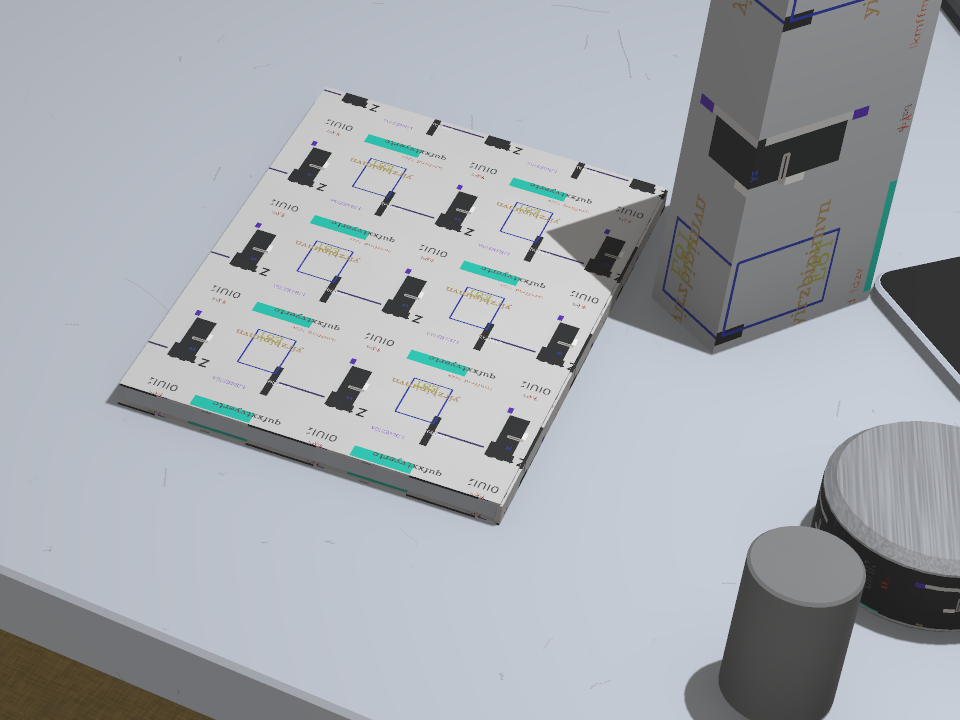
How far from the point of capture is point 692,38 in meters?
1.56

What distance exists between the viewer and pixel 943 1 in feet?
5.26

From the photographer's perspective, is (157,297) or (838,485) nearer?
(838,485)

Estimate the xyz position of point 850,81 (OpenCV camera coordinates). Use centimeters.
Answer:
(14.0, -10.5, 133.3)

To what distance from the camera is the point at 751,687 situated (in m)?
1.22

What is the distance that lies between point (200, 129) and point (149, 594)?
285mm

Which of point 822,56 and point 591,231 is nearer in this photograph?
point 822,56

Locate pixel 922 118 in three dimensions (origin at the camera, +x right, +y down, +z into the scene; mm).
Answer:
(193, -105, 1536)

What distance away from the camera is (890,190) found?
1.39 metres

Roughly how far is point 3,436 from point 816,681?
0.31 meters

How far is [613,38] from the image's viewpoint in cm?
155.4

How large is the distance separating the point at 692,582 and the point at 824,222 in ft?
0.58

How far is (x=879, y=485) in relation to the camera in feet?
4.20

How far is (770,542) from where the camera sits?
3.968 feet

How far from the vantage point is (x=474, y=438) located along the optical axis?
1.31m

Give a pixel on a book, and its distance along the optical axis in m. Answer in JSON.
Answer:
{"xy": [400, 304], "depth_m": 1.368}

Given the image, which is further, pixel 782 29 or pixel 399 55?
pixel 399 55

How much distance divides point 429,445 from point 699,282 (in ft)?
0.47
